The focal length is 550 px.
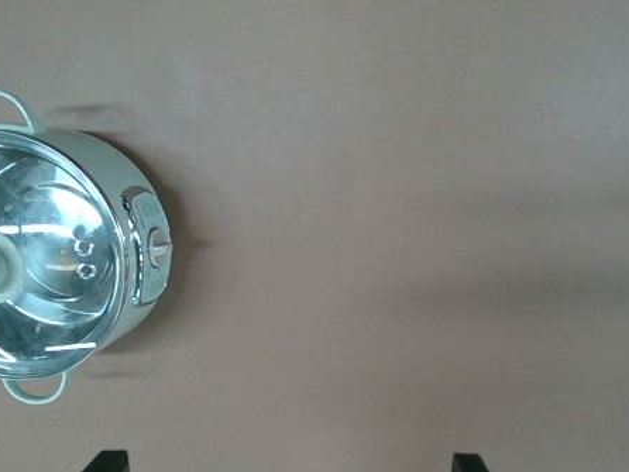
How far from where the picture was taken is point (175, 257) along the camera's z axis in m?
0.646

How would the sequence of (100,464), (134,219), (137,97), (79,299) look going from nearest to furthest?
(100,464)
(134,219)
(79,299)
(137,97)

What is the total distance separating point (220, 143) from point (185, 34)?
0.120 meters

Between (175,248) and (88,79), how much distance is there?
8.26 inches

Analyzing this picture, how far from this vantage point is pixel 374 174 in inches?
24.25

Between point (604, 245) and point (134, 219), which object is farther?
point (604, 245)

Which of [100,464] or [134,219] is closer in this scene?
[100,464]

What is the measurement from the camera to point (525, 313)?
0.624 m

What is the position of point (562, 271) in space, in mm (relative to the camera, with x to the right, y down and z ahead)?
(282, 40, 615)

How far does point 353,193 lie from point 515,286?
0.706ft

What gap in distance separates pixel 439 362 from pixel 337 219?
0.210 m

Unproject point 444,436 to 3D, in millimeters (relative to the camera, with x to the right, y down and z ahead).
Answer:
(160, 246, 652)

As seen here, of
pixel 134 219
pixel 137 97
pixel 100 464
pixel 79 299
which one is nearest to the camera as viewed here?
pixel 100 464

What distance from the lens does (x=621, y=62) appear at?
581 millimetres

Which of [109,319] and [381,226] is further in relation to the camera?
[381,226]

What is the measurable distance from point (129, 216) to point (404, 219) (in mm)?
293

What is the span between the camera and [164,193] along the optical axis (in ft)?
2.088

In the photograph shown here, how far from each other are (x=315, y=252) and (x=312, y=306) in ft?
0.211

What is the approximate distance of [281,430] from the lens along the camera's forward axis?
666 millimetres

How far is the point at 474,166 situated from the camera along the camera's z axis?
60.7cm

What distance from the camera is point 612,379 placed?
0.627 metres

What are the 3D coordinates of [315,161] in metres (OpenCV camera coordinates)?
(0.001, -0.083, 0.619)

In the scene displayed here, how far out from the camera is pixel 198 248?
0.642 m
